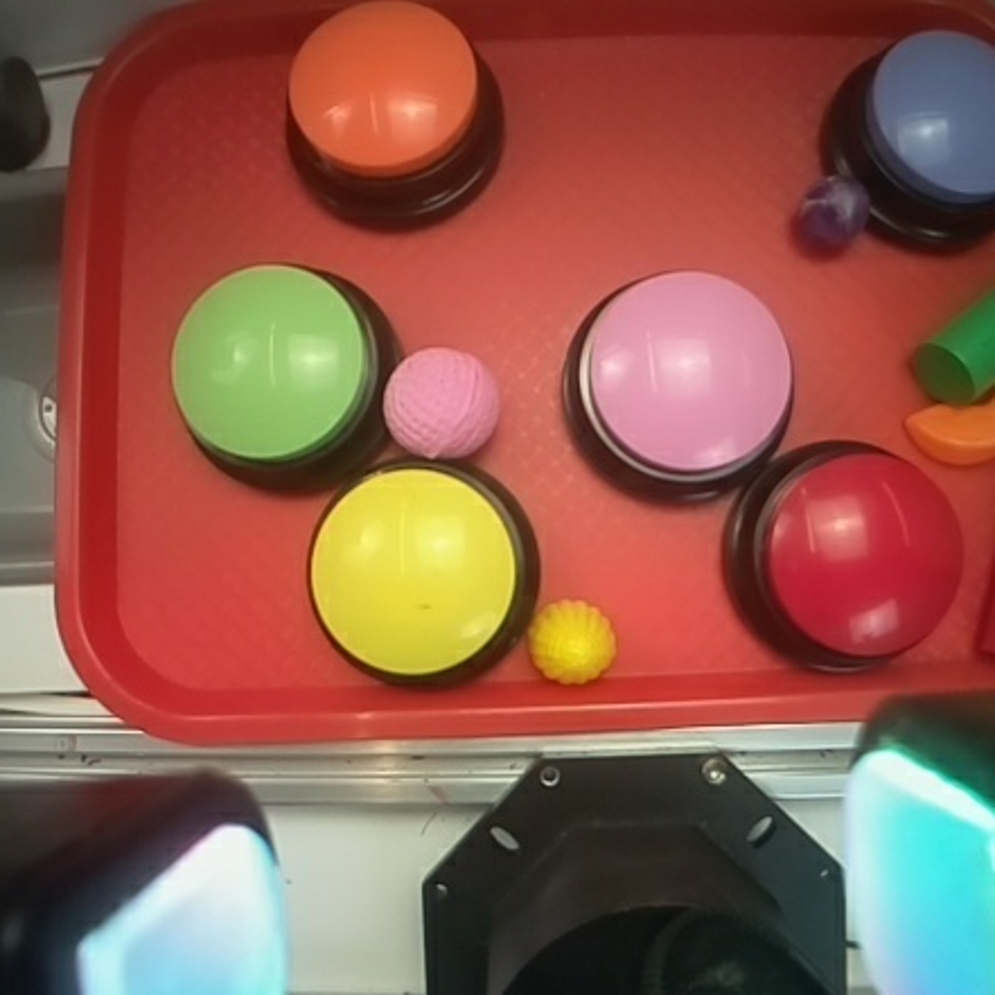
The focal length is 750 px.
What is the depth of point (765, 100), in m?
0.298
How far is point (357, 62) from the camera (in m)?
0.258
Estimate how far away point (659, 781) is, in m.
0.269
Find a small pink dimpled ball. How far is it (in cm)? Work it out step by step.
Location: (441, 402)
Edges: (384, 403), (499, 403)
Size in pixels = 499 - 384 = 115 px
Physical size ≈ 4.0 cm
Depth = focal length · physical size / size in pixels = 750 · 4.0 / 115 = 26.1 cm
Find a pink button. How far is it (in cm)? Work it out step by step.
Location: (687, 375)
Edges: (659, 275), (711, 483)
Size in pixels = √((711 - 659)² + (483 - 275)²) = 214 px
Physical size ≈ 7.6 cm
Depth = focal length · physical size / size in pixels = 750 · 7.6 / 214 = 26.6 cm
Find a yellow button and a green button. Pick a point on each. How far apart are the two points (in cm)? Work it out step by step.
Yellow button: pixel (416, 567), depth ≈ 25.2 cm
Green button: pixel (276, 364), depth ≈ 25.6 cm
Difference in the image plane ≈ 8.6 cm
Depth difference = 25.6 - 25.2 = 0.4 cm
Distance = √(difference in the image plane² + depth difference²) = √(8.6² + 0.4²) = 8.6 cm
